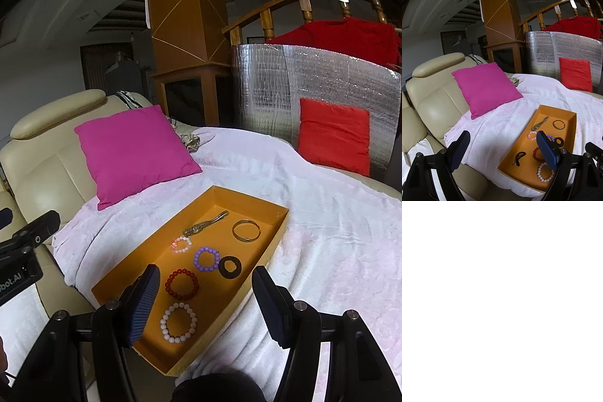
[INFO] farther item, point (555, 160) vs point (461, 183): Point (461, 183)
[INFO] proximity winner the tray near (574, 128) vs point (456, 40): The tray near (574, 128)
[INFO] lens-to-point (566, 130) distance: 34.6cm
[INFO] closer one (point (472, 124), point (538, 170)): Point (538, 170)
